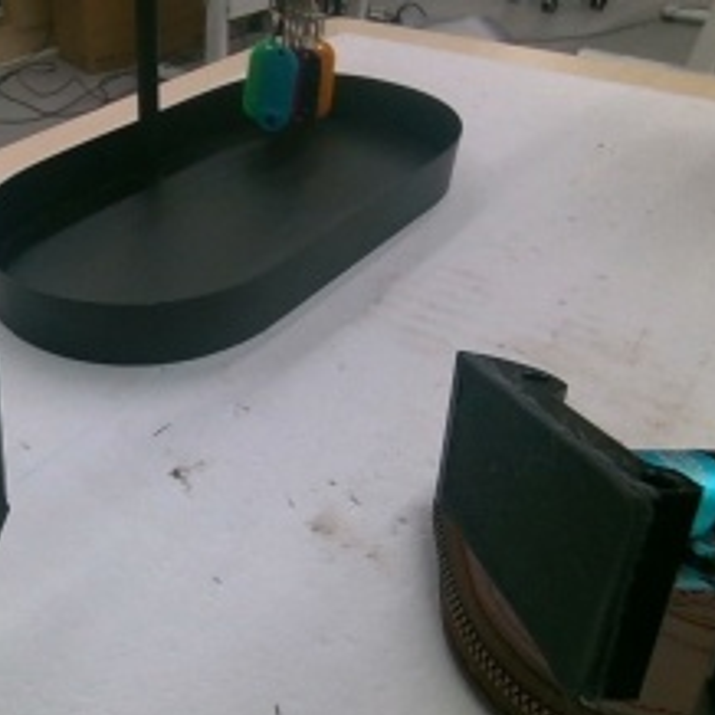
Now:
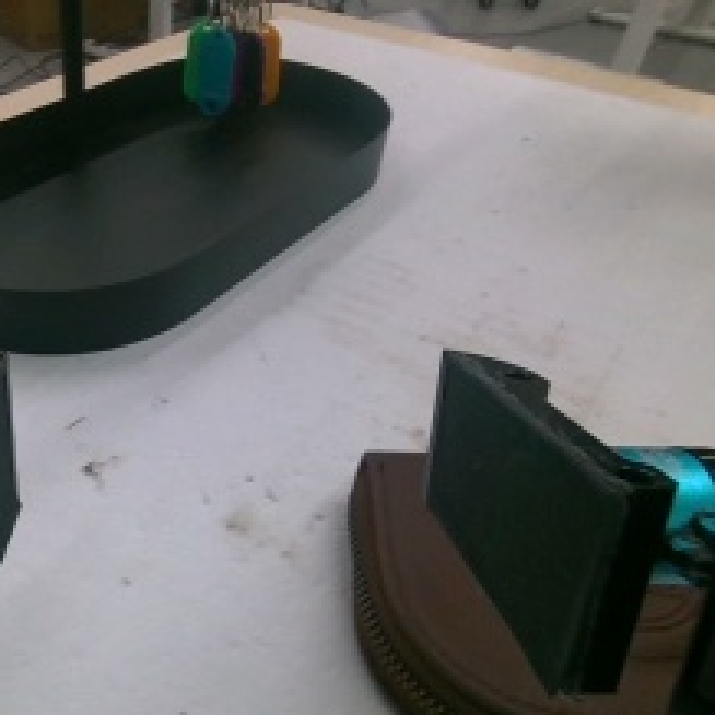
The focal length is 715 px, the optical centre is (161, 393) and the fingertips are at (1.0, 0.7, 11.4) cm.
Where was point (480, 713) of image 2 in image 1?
[578, 709]
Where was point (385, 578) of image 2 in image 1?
[474, 579]
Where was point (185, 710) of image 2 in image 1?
[279, 702]
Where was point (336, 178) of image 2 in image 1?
[406, 190]
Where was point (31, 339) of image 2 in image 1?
[113, 350]
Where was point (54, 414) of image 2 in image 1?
[141, 422]
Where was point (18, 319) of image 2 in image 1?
[101, 331]
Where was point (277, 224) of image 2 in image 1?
[349, 236]
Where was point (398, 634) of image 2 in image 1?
[489, 632]
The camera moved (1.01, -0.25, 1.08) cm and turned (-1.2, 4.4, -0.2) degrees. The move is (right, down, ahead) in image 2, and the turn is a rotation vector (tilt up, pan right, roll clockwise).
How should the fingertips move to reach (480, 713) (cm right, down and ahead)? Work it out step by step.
In image 1: (578, 709)
Lens distortion: small
With the camera's turn undone = (578, 709) rotated by (1.2, -4.4, 0.2) degrees = (503, 680)
Shift in y = 680 - 713 = -33 px
Pixels from centre = 680 - 393 = 287 px
Depth = (focal length * move down - pixels from centre * move ahead) / shift = (715 * (-0.25) - 287 * 1.08) / (-33) = (-178.75 - 309.96) / (-33) = -488.71 / (-33) = 14.8 cm
Right of the camera = (x - centre x) * depth / focal length = (480 - 161) * 14.8 / 715 = 6.6 cm
Down from the camera = (y - centre y) * depth / focal length = (713 - 393) * 14.8 / 715 = 6.6 cm
Offset = (right, down, depth) - fingertips = (6.6, 6.6, 14.8) - (1.0, 0.7, 11.4) = (5.6, 5.9, 3.4) cm
Would the fingertips close on that exact spot? no
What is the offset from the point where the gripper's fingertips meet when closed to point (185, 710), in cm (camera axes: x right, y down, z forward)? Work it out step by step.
In image 1: (279, 702)
Lens distortion: small
With the camera's turn undone = (279, 702) rotated by (1.2, -4.4, 0.2) degrees = (221, 682)
Shift in x = 221 - 185 = 36 px
Pixels from centre = 221 - 161 = 60 px
Depth = (focal length * move right - pixels from centre * move ahead) / shift = (715 * 1.01 - 60 * 1.08) / 36 = (722.15 - 64.8) / 36 = 657.35 / 36 = 18.3 cm
Right of the camera = (x - centre x) * depth / focal length = (185 - 161) * 18.3 / 715 = 0.6 cm
Down from the camera = (y - centre y) * depth / focal length = (710 - 393) * 18.3 / 715 = 8.1 cm
Offset = (right, down, depth) - fingertips = (0.6, 8.1, 18.3) - (1.0, 0.7, 11.4) = (-0.4, 7.4, 6.9) cm
Would the fingertips close on that exact spot? no
